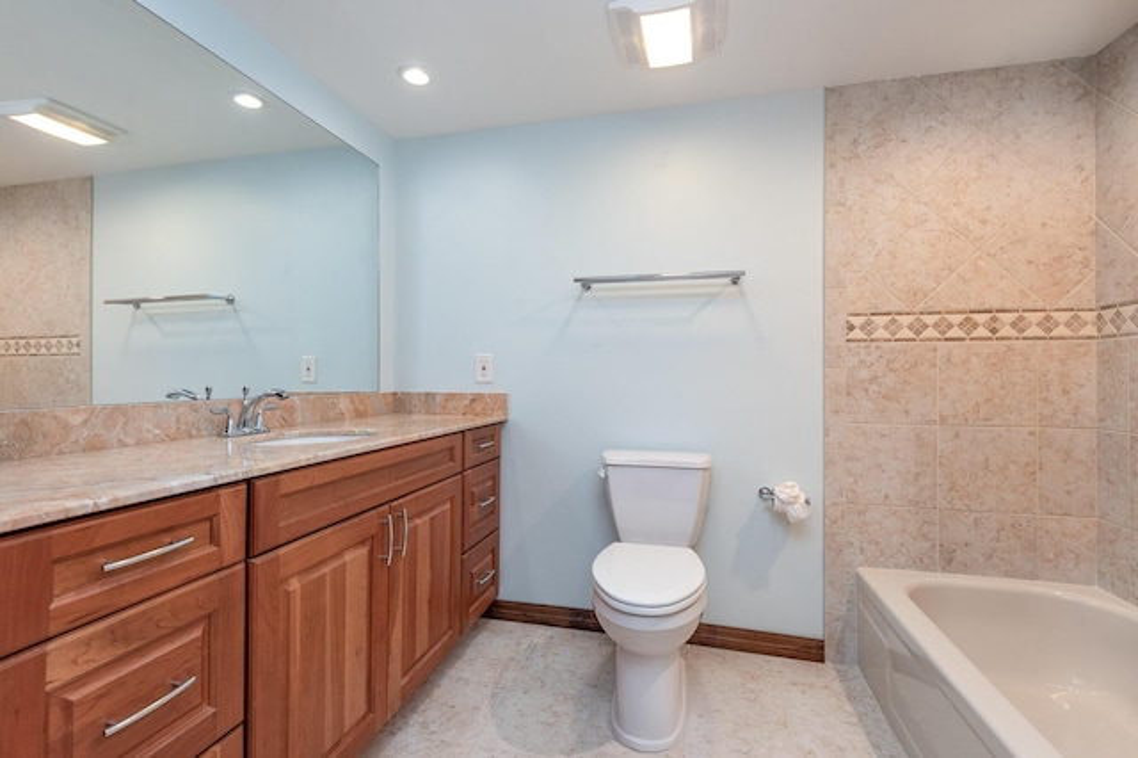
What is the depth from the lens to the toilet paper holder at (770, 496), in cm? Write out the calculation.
Opposite edges: (757, 491), (811, 505)
True size across the view ~ 20.9 cm
Size in the image = sqrt((811 - 757)**2 + (505 - 491)**2) = 56 px
Focal length ~ 500 px
Depth = focal length * true size / size in the image = 500 * 20.9 / 56 = 186.6 cm
